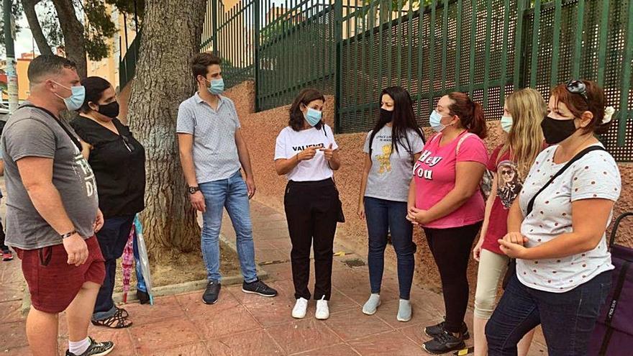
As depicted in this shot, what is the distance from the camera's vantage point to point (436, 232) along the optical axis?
291 cm

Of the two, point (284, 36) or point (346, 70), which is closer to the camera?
point (346, 70)

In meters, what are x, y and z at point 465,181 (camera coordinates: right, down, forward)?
(0.89, 0.02, 2.72)

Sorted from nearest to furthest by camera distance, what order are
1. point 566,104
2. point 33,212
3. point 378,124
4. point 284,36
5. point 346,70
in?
point 566,104, point 33,212, point 378,124, point 346,70, point 284,36

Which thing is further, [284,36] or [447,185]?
[284,36]

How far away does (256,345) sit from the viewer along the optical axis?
3.08 meters

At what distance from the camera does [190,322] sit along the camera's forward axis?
3.40 metres

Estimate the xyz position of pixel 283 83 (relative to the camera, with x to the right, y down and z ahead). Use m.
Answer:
(-0.52, -1.46, 7.05)

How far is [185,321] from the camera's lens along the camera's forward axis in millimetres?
3406

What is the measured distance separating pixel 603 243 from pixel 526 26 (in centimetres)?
193

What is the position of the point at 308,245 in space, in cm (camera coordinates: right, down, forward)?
(-6, 52, 353)

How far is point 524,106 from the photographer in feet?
7.89

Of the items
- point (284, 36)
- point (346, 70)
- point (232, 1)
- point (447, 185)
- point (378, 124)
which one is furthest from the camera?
point (232, 1)

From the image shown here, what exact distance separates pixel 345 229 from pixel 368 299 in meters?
1.66

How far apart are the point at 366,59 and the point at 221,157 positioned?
2.14 meters

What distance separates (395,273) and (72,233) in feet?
10.0

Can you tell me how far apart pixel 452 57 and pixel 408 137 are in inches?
39.2

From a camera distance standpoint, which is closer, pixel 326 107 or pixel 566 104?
pixel 566 104

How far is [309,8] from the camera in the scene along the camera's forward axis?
6.11m

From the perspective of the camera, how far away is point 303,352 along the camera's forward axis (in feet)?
9.85

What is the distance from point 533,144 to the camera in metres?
2.35

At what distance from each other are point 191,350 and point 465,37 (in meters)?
3.11

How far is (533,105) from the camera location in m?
2.40
